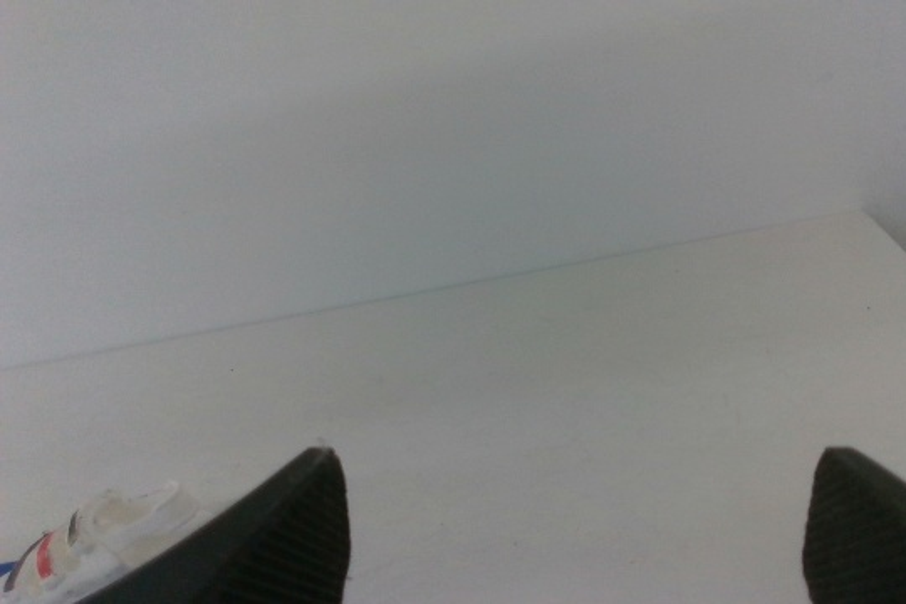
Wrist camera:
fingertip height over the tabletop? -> around 0.175 m
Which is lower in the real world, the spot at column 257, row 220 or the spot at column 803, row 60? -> the spot at column 257, row 220
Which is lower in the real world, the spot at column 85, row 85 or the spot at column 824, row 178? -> the spot at column 824, row 178
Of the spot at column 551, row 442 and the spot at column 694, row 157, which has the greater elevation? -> the spot at column 694, row 157
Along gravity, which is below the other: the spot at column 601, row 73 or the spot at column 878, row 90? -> the spot at column 878, row 90
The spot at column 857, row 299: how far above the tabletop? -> around 0.000 m
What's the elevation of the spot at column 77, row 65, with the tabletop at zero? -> around 0.239 m
